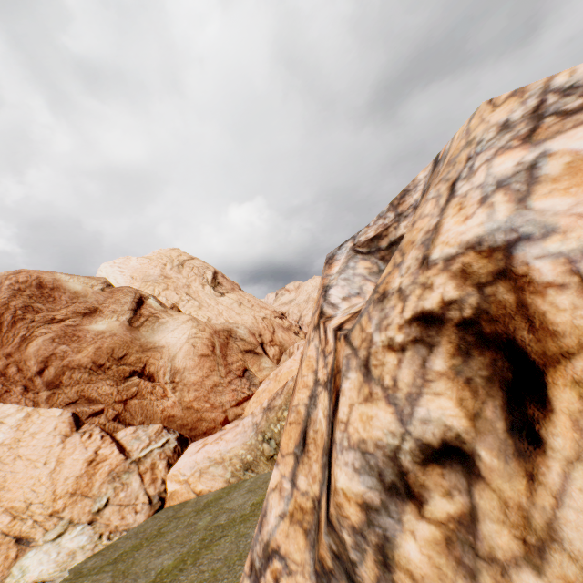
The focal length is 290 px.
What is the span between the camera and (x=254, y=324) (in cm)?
2486

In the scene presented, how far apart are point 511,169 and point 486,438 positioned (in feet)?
8.64

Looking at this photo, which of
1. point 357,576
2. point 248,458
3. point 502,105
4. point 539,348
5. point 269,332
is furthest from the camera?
point 269,332

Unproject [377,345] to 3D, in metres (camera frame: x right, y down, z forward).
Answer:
(1.08, 0.68, 3.64)

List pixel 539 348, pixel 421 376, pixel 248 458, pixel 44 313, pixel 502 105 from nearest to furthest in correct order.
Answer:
pixel 539 348, pixel 421 376, pixel 502 105, pixel 248 458, pixel 44 313

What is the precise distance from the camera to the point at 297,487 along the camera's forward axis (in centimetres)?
482

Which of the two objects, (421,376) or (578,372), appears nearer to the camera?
(578,372)

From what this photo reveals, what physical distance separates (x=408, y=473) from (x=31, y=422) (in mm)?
17699

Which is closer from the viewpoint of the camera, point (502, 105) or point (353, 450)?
point (353, 450)

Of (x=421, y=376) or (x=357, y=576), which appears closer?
(x=421, y=376)

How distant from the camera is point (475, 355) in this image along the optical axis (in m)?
2.80

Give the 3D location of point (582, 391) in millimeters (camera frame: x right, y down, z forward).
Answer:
(2040, 699, 2043)

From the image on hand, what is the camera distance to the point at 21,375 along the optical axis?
47.2 feet

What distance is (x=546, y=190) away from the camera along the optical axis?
8.48ft

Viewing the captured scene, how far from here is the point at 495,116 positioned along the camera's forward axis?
146 inches

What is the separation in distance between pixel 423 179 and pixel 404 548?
6671mm

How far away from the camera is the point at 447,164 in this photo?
162 inches

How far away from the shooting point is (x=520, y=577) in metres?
2.21

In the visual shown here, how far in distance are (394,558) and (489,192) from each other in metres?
3.90

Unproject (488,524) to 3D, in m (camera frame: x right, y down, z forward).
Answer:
(1.65, 1.95, 2.44)

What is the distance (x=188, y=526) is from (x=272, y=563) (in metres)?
6.74

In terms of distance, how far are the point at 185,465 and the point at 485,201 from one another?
1547 cm

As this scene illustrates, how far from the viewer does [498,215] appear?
284 cm
